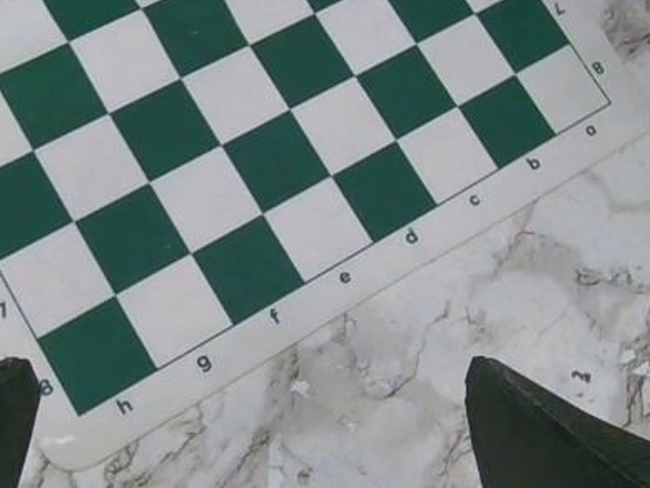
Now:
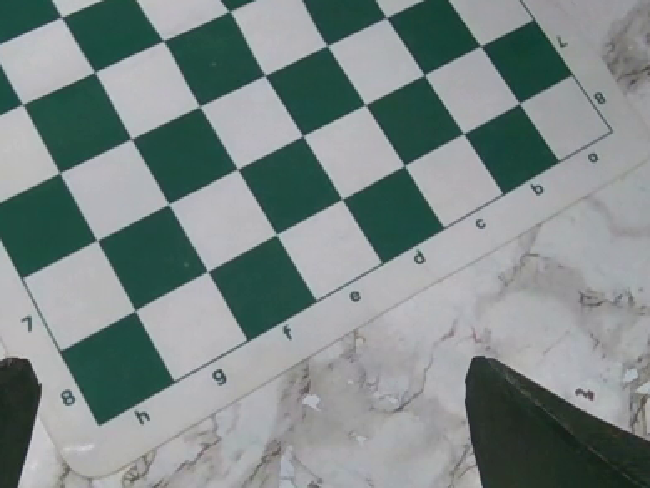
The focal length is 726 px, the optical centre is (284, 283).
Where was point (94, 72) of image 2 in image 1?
[67, 42]
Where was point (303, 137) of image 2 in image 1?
[289, 111]
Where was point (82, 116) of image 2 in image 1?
[55, 88]
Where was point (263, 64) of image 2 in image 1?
[246, 32]
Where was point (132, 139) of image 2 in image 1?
[109, 113]
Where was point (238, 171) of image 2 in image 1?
[221, 146]
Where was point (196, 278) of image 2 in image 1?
[178, 260]
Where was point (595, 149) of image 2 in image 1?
[593, 121]
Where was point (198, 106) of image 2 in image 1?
[178, 77]
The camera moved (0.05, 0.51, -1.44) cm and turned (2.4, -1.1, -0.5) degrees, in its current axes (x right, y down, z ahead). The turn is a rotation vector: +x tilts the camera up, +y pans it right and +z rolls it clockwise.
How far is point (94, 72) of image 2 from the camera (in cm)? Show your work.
Same point in image 1: (67, 42)
Lens distortion: small
Without the rotation = (67, 42) rotated by (-2.4, 1.1, 0.5) degrees = (87, 75)
Disparity in x = 87 - 94 = -7 px, too small to triangulate
Estimated depth ≈ 35.0 cm
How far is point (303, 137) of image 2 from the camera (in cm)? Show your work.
Same point in image 1: (289, 111)
Lens distortion: small
Without the rotation = (289, 111) rotated by (-2.4, 1.1, 0.5) degrees = (304, 143)
Disparity in y = 143 - 137 = 6 px, too small to triangulate
Estimated depth ≈ 35.6 cm
